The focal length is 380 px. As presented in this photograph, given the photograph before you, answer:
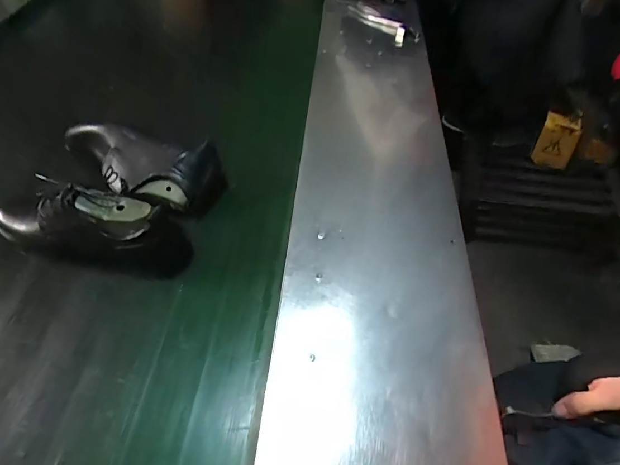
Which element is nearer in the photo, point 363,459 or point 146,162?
point 363,459

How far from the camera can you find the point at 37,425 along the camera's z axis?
38.8 cm

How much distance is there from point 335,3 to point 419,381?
94.0 cm

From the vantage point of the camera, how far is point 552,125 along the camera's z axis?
3.621ft

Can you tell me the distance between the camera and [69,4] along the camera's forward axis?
1.347 meters

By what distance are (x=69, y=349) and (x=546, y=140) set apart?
4.190 feet

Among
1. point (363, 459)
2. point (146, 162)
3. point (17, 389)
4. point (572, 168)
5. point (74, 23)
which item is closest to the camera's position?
point (363, 459)

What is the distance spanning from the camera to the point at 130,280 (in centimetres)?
48.0

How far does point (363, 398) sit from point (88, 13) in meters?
1.666

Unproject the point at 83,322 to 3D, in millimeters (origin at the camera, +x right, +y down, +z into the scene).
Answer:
(-273, 108, 458)

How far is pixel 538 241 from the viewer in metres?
1.332

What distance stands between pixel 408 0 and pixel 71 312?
93.3 cm

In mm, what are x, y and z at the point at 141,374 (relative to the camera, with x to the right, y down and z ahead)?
(-185, 155, 417)

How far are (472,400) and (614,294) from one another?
1.294 metres

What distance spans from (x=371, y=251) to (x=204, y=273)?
0.217m

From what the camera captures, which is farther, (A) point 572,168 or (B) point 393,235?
(A) point 572,168

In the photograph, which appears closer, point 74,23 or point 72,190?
point 72,190

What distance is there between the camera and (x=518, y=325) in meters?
1.358

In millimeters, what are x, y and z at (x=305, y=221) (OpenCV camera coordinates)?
(-6, -14, 498)

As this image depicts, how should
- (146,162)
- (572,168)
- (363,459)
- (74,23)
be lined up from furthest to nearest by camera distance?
(74,23), (572,168), (146,162), (363,459)

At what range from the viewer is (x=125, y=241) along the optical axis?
1.461 feet

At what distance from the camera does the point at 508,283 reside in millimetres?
1383

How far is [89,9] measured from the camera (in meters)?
1.405
